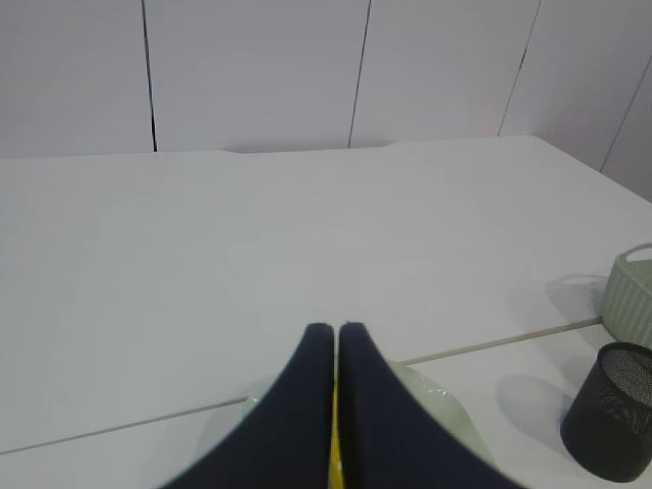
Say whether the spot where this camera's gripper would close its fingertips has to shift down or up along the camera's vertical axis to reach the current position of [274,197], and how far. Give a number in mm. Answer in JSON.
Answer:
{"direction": "up", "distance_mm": 87}

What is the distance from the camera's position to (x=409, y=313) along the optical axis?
0.652 meters

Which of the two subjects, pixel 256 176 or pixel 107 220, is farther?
pixel 256 176

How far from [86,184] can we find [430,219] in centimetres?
58.2

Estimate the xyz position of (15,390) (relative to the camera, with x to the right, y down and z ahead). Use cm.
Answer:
(-30.5, 15.8, 49.3)

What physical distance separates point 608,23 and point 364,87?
0.613m

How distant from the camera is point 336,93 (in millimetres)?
1018

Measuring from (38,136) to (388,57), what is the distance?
0.665 metres

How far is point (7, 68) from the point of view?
2.620ft

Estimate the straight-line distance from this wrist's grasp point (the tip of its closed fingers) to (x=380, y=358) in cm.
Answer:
2.3

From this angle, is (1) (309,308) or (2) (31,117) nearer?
(1) (309,308)

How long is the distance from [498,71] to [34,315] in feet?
3.313

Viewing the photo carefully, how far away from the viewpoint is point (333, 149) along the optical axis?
1095 millimetres

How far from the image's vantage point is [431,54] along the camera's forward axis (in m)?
1.043

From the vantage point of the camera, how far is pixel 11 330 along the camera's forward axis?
0.557 meters

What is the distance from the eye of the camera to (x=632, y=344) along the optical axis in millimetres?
492

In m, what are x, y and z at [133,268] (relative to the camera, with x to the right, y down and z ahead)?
(-0.258, 0.053, 0.669)

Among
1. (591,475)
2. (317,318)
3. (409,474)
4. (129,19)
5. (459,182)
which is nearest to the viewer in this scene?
(409,474)

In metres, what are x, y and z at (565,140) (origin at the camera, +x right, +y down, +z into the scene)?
(0.631, -0.234, 1.336)

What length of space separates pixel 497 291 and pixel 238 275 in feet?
1.194

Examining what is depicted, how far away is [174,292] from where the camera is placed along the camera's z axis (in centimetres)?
63.7

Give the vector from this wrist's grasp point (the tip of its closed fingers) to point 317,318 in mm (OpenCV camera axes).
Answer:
(-15, 81, 504)

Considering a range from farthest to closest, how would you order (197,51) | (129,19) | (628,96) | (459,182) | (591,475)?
1. (628,96)
2. (459,182)
3. (197,51)
4. (129,19)
5. (591,475)

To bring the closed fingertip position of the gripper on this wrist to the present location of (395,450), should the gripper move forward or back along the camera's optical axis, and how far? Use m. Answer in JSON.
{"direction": "back", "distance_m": 0.051}

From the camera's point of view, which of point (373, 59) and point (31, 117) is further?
point (373, 59)

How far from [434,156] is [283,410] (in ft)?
3.481

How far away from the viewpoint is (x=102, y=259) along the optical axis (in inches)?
26.70
